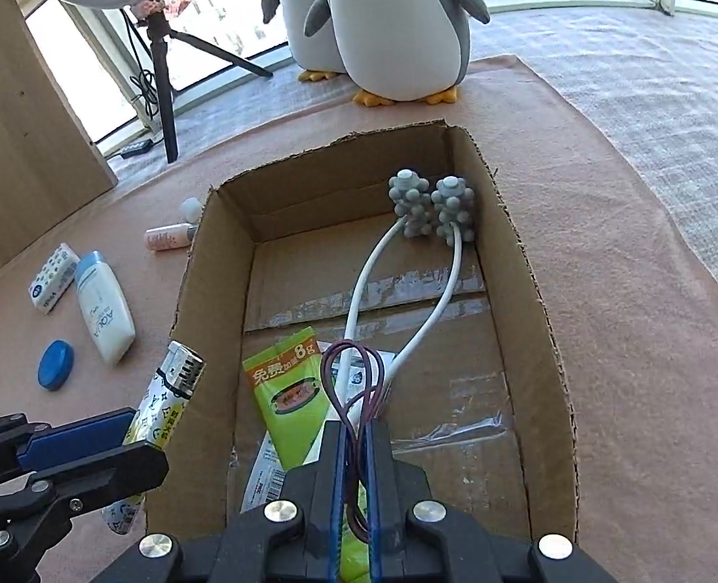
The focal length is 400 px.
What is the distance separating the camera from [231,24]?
486 mm

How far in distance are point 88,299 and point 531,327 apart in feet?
1.15

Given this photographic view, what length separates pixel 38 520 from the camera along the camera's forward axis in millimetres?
77

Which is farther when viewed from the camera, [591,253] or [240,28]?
[240,28]

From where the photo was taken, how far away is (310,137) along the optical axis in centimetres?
38.1

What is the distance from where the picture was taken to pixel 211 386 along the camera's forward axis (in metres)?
0.21

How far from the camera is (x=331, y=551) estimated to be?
0.07 m

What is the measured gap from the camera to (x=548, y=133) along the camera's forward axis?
0.30 meters

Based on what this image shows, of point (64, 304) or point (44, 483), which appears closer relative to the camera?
point (44, 483)

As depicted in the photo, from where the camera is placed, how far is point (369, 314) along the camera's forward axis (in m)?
0.24

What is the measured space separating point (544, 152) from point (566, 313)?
14.8 centimetres

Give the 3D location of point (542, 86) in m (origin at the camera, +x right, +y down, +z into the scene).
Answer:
(0.183, -0.210, 0.339)

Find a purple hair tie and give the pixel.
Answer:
(352, 382)

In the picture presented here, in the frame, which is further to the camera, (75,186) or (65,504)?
(75,186)

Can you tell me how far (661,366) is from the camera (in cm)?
17.3

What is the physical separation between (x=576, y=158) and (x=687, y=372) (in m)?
0.18

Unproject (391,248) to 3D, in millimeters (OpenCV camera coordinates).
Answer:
(21, -28, 260)

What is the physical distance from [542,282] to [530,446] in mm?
104
